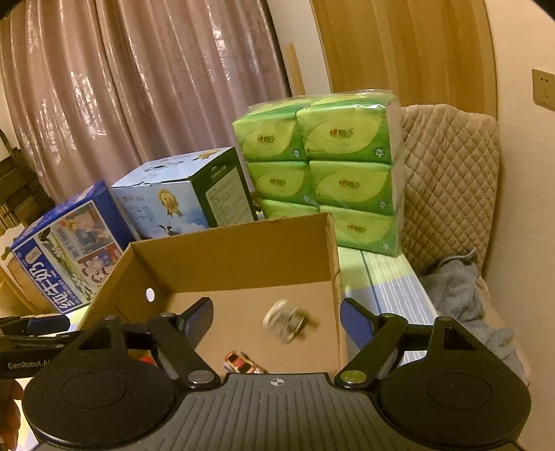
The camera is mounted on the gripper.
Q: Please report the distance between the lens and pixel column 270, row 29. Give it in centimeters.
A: 92.0cm
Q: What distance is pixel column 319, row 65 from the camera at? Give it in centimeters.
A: 46.6cm
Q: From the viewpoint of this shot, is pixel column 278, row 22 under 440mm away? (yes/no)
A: No
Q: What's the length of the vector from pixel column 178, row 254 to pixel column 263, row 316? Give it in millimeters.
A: 163mm
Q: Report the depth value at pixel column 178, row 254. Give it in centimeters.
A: 38.9cm
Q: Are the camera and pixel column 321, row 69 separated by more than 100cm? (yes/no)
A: No
